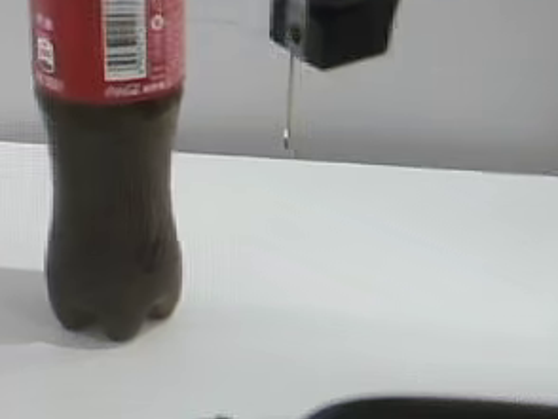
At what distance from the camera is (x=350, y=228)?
52.2 centimetres

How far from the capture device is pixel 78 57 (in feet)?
1.157

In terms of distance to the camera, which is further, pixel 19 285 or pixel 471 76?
pixel 471 76

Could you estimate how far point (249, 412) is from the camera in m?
0.370

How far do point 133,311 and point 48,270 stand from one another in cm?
4.3

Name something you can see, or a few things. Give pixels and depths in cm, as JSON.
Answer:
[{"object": "cola bottle", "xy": [107, 156], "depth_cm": 37.3}]

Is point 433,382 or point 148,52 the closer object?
point 148,52

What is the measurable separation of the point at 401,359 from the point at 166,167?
13.3cm

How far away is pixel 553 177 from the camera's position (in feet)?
1.990

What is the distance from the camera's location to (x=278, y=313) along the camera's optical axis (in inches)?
17.20

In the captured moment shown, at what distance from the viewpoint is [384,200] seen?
1.839ft

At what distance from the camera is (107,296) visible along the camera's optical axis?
1.304 ft

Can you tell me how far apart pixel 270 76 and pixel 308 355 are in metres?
0.259

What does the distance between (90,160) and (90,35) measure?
0.170 ft

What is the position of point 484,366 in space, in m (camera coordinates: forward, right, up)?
(0.411, 0.090, -0.069)

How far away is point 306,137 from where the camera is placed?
636mm

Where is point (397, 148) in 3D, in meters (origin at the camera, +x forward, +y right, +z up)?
(0.639, 0.080, 0.041)

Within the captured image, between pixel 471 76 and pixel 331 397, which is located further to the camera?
pixel 471 76
